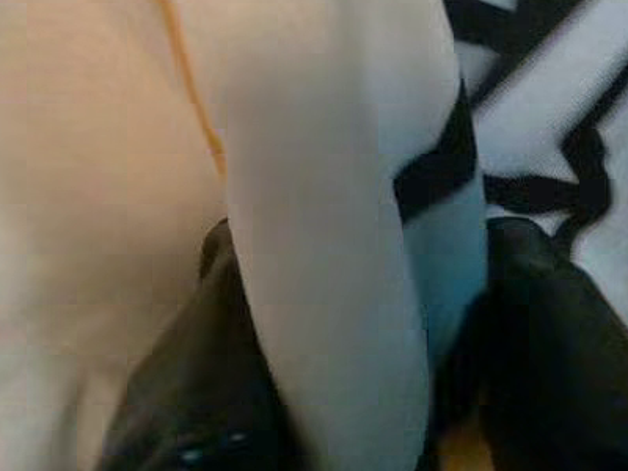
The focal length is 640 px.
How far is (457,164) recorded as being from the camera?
0.072 metres

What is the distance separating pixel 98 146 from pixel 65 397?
0.037m

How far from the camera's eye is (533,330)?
0.067 m

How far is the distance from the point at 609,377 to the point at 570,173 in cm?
5.0

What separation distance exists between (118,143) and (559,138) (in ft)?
0.216

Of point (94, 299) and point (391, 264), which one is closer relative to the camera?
point (391, 264)

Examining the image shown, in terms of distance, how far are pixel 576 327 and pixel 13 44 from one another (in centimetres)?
7.3

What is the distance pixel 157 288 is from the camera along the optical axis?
90 mm

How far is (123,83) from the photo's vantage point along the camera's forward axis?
7.4cm

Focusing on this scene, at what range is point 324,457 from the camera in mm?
62

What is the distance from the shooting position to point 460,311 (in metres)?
0.074

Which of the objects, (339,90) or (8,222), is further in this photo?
(8,222)

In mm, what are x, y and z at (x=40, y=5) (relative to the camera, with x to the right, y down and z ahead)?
(-32, -27, 74)

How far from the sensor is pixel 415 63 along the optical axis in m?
0.068

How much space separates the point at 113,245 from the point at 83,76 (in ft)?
0.079

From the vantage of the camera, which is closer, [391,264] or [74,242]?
[391,264]

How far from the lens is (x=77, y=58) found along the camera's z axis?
76 mm

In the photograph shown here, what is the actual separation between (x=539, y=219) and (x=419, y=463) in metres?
0.051

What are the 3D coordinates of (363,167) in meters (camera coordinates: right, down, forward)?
(0.005, -0.007, 0.061)

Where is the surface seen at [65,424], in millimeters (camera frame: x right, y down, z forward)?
(-35, 27, 93)

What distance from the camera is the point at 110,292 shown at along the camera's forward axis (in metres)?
0.092
